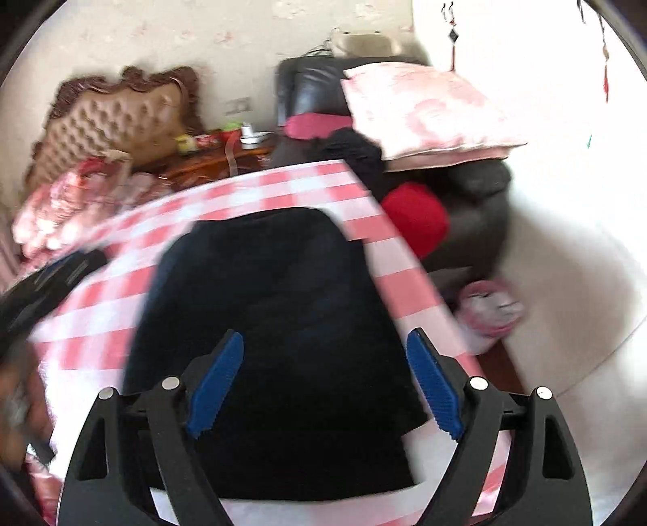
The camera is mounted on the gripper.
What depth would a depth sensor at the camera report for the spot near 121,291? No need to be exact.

~27 centimeters.

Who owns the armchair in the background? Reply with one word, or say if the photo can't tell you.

Unknown

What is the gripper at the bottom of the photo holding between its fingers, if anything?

It isn't holding anything.

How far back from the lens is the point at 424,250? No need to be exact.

~67 centimeters.

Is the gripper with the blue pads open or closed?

It is open.

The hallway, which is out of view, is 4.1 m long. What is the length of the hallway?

4.1 m

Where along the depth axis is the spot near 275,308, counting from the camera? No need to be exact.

~20 centimeters.

